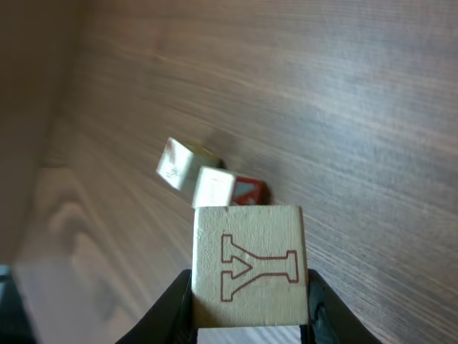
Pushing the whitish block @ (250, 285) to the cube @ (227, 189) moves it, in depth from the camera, farther
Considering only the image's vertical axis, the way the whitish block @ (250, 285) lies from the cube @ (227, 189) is down.
